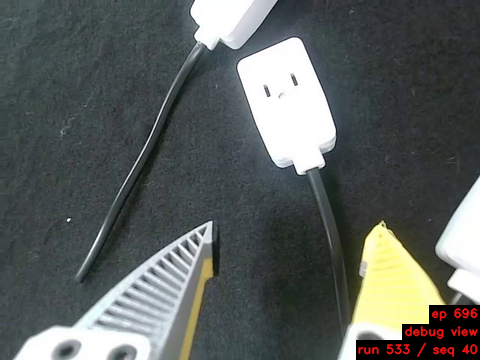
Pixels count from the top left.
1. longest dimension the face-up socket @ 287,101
Probably 5.7cm.
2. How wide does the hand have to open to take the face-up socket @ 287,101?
Something like 3.0cm.
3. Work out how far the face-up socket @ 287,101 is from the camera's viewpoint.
The camera is 14.3cm from the face-up socket @ 287,101.
